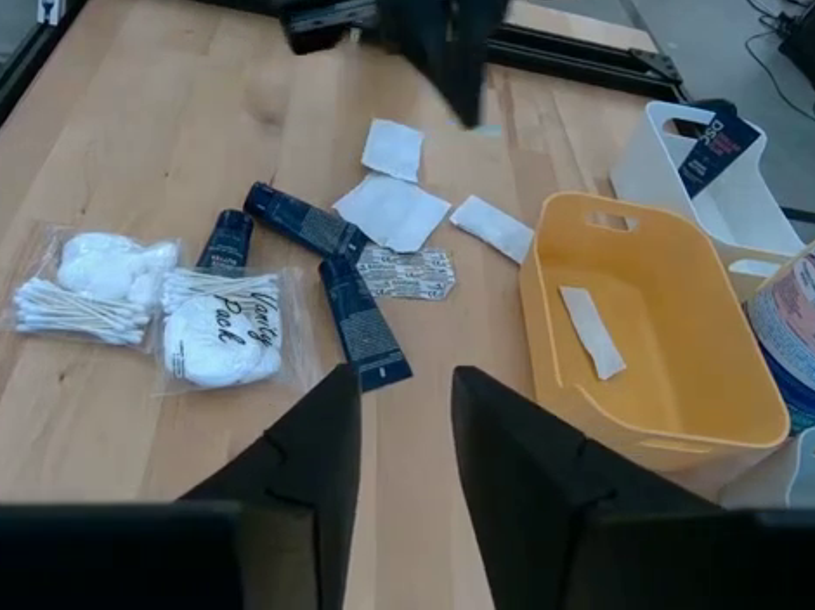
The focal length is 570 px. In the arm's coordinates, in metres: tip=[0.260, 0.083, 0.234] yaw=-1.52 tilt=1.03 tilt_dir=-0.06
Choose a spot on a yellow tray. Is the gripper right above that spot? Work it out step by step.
Yellow tray: at (687, 409)
Going straight down, the gripper lands at: (298, 609)
Gap right in the image ≈ 0.286 m
Gap up in the image ≈ 0.142 m
Image right, in the arm's axes = (cos(yaw), sin(yaw)) = (cos(-1.52), sin(-1.52)) = (0.051, -0.999)
Image up, in the arm's axes = (-sin(yaw), cos(yaw)) = (0.999, 0.051)
Move = gap right * image right + gap up * image up = 0.286 * (0.051, -0.999) + 0.142 * (0.999, 0.051) = (0.156, -0.278) m
New position = tip + move = (0.260, 0.083) + (0.156, -0.278) = (0.416, -0.195) m
Distance to move = sqrt(0.156^2 + (-0.278)^2) = 0.319 m
Lined up (within 0.02 m)? 0.319 >= 0.02, so no
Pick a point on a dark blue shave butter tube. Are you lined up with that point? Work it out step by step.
Dark blue shave butter tube: at (371, 349)
Going straight down, the gripper lands at: (298, 609)
Gap right in the image ≈ 0.040 m
Gap up in the image ≈ 0.165 m
Image right, in the arm's axes = (cos(yaw), sin(yaw)) = (cos(-1.52), sin(-1.52)) = (0.051, -0.999)
Image up, in the arm's axes = (-sin(yaw), cos(yaw)) = (0.999, 0.051)
Move = gap right * image right + gap up * image up = 0.040 * (0.051, -0.999) + 0.165 * (0.999, 0.051) = (0.167, -0.032) m
New position = tip + move = (0.260, 0.083) + (0.167, -0.032) = (0.427, 0.051) m
Distance to move = sqrt(0.167^2 + (-0.032)^2) = 0.170 m
Lined up (within 0.02 m)? 0.170 >= 0.02, so no
